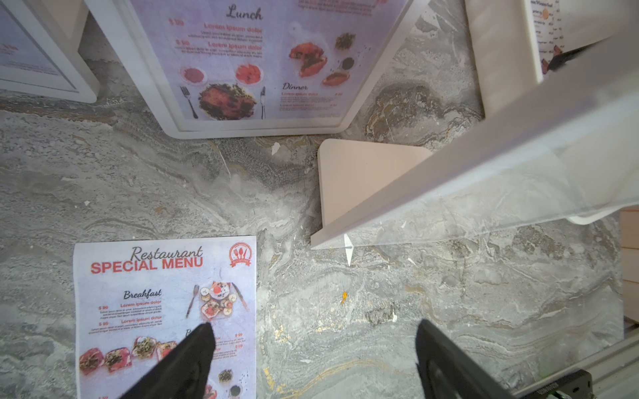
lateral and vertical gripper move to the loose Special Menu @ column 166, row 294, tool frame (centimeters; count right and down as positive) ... (-13, 6)
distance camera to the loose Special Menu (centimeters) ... 19
